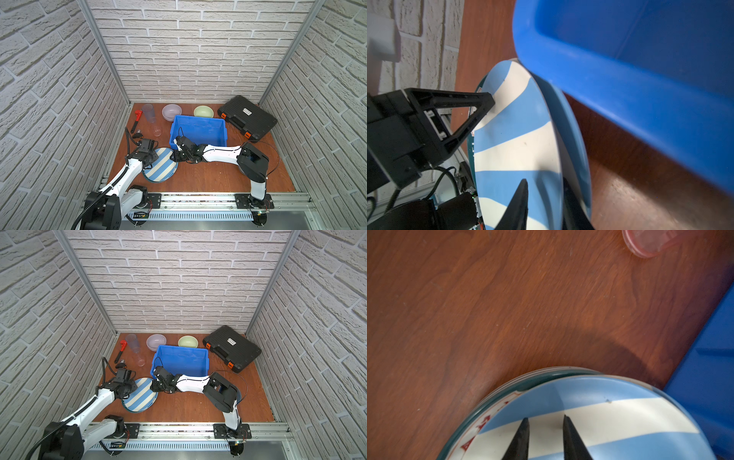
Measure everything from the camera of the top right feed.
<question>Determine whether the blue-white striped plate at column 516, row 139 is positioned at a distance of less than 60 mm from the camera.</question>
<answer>No.</answer>
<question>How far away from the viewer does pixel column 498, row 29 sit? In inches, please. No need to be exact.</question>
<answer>Around 9 in.</answer>
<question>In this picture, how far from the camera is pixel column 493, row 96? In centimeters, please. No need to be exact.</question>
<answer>Around 17 cm.</answer>
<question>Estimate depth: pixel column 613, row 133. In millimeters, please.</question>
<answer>Around 116 mm.</answer>
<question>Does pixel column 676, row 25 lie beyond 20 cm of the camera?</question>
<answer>No.</answer>
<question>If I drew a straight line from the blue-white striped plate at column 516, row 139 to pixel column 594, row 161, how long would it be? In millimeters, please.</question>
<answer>Around 81 mm.</answer>
